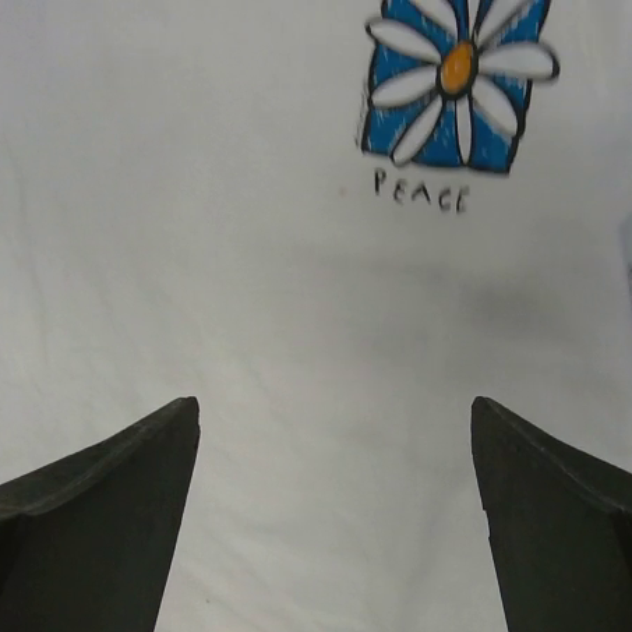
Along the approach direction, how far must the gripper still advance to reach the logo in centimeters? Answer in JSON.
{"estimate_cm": 13.6}
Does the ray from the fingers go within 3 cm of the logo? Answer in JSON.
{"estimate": false}
